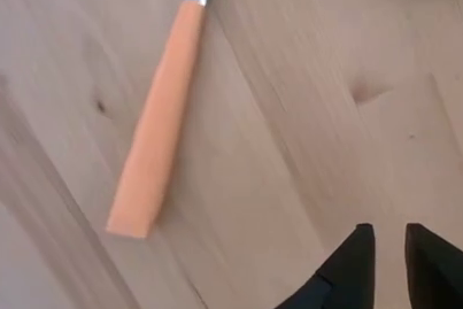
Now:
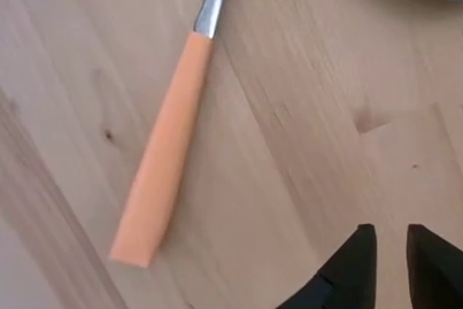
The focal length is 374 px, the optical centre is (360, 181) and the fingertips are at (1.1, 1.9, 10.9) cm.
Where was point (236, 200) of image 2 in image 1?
[233, 174]
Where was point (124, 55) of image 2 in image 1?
[115, 24]
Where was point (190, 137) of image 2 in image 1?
[185, 108]
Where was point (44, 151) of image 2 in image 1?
[34, 123]
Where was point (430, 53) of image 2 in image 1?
[424, 22]
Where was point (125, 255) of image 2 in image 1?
[122, 227]
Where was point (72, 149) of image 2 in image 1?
[64, 121]
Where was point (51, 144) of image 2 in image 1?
[41, 116]
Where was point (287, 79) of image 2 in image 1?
[282, 48]
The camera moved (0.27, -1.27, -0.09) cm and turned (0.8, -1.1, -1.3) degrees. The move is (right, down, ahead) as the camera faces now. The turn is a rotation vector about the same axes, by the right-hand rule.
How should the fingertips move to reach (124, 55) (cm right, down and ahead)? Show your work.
In image 1: (115, 24)
Lens distortion: small
Without the rotation = (115, 24) rotated by (-0.8, 1.1, 1.3) degrees = (130, 27)
Shift in y = 27 - 55 = -28 px
Pixels from centre = 27 - 181 = -154 px
Depth = (focal length · move down - pixels from centre · move ahead) / shift = (374 · (-1.27) - (-154) · (-0.09)) / (-28) = (-474.98 - 13.86) / (-28) = -488.84 / (-28) = 17.5 cm
Right of the camera ≈ -11.2 cm
Down from the camera ≈ -6.0 cm
From the fingertips = (right, down, depth) - fingertips = (-11.2, -6.0, 17.5) - (1.1, 1.9, 10.9) = (-12.3, -7.9, 6.6) cm
Would the fingertips close on that exact spot? no
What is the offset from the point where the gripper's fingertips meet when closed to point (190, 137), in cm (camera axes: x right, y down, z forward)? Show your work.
In image 1: (185, 108)
Lens distortion: small
Without the rotation = (185, 108) rotated by (-0.8, 1.1, 1.3) degrees = (196, 110)
Shift in y = 110 - 137 = -27 px
Pixels from centre = 110 - 181 = -71 px
Depth = (focal length · move down - pixels from centre · move ahead) / shift = (374 · (-1.27) - (-71) · (-0.09)) / (-27) = (-474.98 - 6.39) / (-27) = -481.37 / (-27) = 17.8 cm
Right of the camera = (x - centre x) · depth / focal length = (190 - 360) · 17.8 / 374 = -8.1 cm
Down from the camera = (y - centre y) · depth / focal length = (137 - 181) · 17.8 / 374 = -2.1 cm
From the fingertips = (right, down, depth) - fingertips = (-8.1, -2.1, 17.8) - (1.1, 1.9, 10.9) = (-9.2, -4.0, 6.9) cm
Would the fingertips close on that exact spot? no
